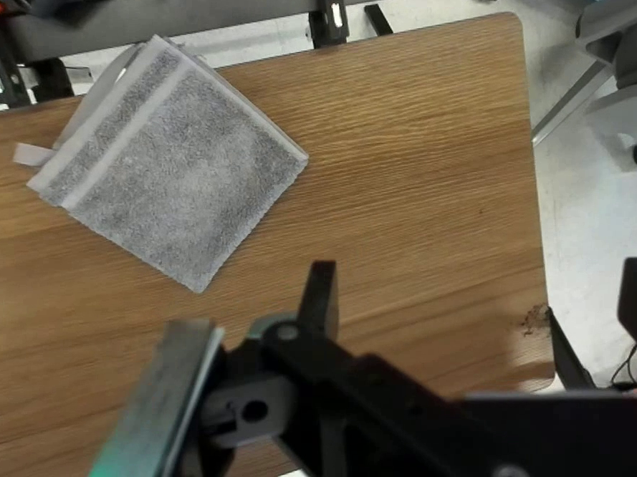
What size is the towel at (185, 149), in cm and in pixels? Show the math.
Actual size ≈ 17.6 cm
Opposite edges: (111, 240), (235, 90)
Apparent size = √((235 − 111)² + (240 − 90)²) = 195 px
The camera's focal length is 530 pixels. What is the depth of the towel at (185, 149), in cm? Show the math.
Depth = focal length × actual size / apparent size = 530 × 17.6 / 195 = 47.8 cm
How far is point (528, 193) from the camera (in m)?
0.59
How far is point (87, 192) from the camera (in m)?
0.45
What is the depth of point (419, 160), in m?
0.54
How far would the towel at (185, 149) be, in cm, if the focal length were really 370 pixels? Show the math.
Depth = focal length × actual size / apparent size = 370 × 17.6 / 195 = 33.4 cm
